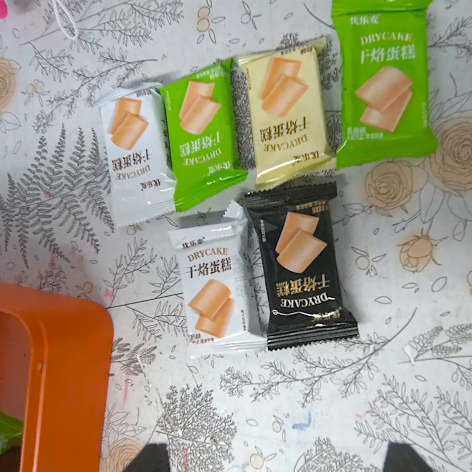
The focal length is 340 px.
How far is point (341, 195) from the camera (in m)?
0.20
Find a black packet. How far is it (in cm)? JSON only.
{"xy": [309, 316], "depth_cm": 19.2}
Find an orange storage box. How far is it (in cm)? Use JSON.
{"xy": [7, 346], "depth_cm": 27.4}
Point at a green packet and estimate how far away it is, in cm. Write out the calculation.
Position in the image: (386, 129)
Opposite edges: (342, 82), (428, 80)
Size in pixels = √((428 - 342)² + (82 - 80)²) = 86 px
Real size ≈ 4.4 cm
Depth = focal length · real size / size in pixels = 340 · 4.4 / 86 = 17.4 cm
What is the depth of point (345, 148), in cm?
18.3
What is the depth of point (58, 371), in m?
0.20
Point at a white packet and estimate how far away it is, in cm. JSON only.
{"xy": [218, 293], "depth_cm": 20.8}
